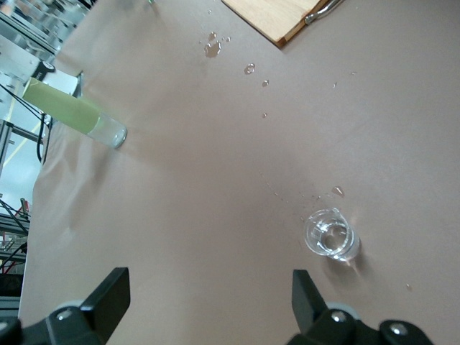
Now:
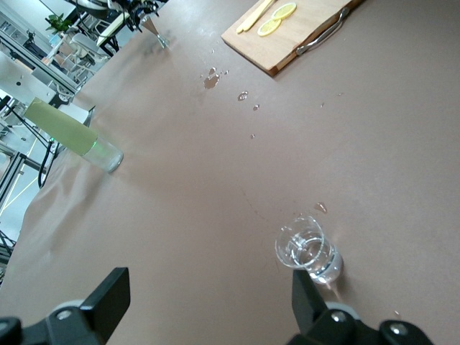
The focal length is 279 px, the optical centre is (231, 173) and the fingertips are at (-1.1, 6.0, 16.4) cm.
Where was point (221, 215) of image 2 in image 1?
[239, 197]
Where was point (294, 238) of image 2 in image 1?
[318, 224]
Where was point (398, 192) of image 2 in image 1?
[411, 179]
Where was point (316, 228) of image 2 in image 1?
[339, 217]
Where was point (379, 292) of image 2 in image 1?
[393, 269]
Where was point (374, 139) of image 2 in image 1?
[388, 123]
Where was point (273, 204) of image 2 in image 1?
[292, 187]
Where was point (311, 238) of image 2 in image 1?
[332, 223]
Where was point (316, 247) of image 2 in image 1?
[337, 230]
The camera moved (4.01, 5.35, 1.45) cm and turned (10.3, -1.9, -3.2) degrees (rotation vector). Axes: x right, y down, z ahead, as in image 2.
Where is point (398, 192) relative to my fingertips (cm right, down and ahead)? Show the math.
In image 1: (411, 179)
Lens distortion: small
Corrected for the turn = (411, 179) rotated by (-10.3, 1.9, 3.2) degrees = (427, 242)
Parallax in y = 242 - 192 = 50 px
Pixels from centre = 242 - 173 = 69 px
Depth = (focal length × move down - pixels from centre × move ahead) / parallax = (279 × 5.35 - 69 × 1.45) / 50 = (1492.65 - 100.05) / 50 = 1392.6 / 50 = 27.9 cm
Right of the camera ≈ 16.9 cm
Down from the camera ≈ 1.9 cm
Offset = (right, down, depth) - fingertips = (16.9, 1.9, 27.9) - (-1.1, 6.0, 16.4) = (18.0, -4.1, 11.5) cm
Is that point where the fingertips would close? no
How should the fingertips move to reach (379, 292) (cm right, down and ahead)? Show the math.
In image 1: (393, 269)
Lens distortion: small
Corrected for the turn = (393, 269) rotated by (-10.3, 1.9, 3.2) degrees = (413, 343)
Parallax in y = 343 - 292 = 51 px
Pixels from centre = 343 - 173 = 170 px
Depth = (focal length × move down - pixels from centre × move ahead) / parallax = (279 × 5.35 - 170 × 1.45) / 51 = (1492.65 - 246.5) / 51 = 1246.15 / 51 = 24.4 cm
Right of the camera = (x - centre x) × depth / focal length = (379 - 231) × 24.4 / 279 = 12.9 cm
Down from the camera = (y - centre y) × depth / focal length = (292 - 173) × 24.4 / 279 = 10.4 cm
Offset = (right, down, depth) - fingertips = (12.9, 10.4, 24.4) - (-1.1, 6.0, 16.4) = (14.0, 4.4, 8.0) cm
Is that point where the fingertips would close? no
